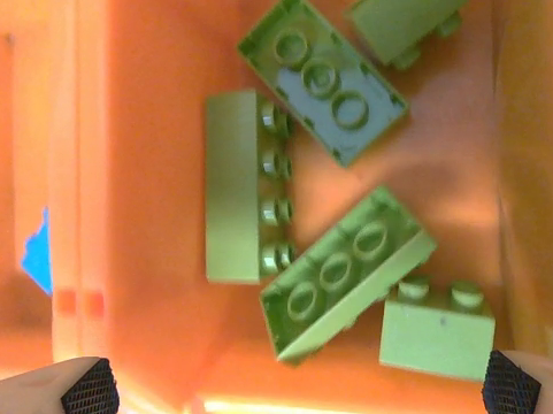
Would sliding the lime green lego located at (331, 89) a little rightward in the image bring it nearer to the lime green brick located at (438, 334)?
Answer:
Yes.
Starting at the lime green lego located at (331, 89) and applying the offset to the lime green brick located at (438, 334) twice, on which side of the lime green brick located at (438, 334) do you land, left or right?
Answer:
Right.
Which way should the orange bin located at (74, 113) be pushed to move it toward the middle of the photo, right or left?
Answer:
Right.
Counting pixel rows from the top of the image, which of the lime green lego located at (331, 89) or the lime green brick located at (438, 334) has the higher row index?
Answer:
The lime green brick.
